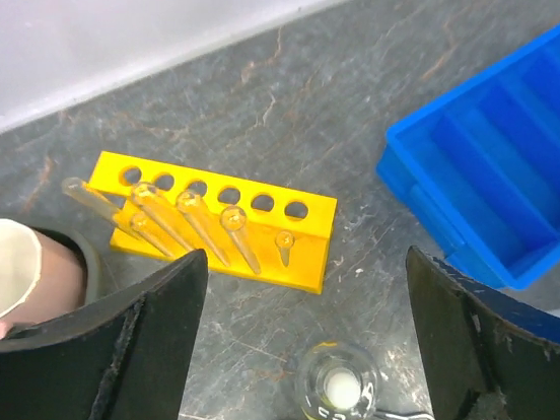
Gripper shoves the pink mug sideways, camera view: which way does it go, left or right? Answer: Left.
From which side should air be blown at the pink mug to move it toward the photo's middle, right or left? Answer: Left.
